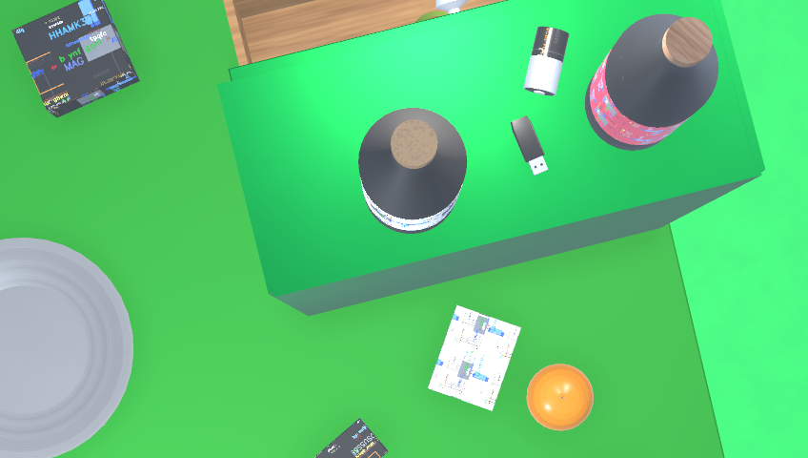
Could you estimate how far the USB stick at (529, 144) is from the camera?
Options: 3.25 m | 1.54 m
1.54 m

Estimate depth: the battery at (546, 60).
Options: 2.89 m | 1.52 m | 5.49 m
1.52 m

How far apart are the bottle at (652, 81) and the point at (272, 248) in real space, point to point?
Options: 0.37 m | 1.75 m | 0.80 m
0.37 m

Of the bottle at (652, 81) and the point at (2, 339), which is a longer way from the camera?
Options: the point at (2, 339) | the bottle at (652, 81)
the point at (2, 339)

